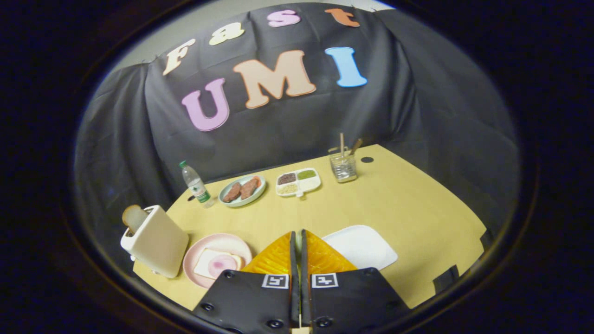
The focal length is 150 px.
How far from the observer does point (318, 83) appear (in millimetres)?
657

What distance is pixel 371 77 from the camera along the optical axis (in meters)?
0.612

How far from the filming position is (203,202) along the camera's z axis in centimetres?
52.2

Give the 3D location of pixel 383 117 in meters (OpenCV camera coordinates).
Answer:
(0.459, -0.359, 0.711)

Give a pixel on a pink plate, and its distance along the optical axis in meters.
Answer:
[197, 252], 0.285 meters

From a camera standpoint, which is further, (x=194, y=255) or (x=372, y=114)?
(x=372, y=114)

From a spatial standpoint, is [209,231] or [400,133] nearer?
[209,231]

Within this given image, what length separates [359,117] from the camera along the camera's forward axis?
73.2 cm

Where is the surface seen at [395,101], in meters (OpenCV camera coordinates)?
(0.541, -0.470, 0.659)

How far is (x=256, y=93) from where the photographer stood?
663 mm

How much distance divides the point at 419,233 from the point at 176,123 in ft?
4.165

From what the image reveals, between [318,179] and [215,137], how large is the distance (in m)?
0.666

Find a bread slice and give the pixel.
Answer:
(134, 217)

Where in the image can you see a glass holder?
(343, 167)

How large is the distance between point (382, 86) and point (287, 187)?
787mm

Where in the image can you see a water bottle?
(196, 185)

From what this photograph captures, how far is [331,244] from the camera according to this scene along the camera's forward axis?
28.1 cm

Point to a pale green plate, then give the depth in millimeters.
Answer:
(227, 200), 538 millimeters

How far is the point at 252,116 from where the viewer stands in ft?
2.398

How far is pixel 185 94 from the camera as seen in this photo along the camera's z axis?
0.600 metres

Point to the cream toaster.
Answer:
[155, 243]

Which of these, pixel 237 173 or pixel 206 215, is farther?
pixel 237 173

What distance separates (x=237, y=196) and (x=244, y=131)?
1.408 feet
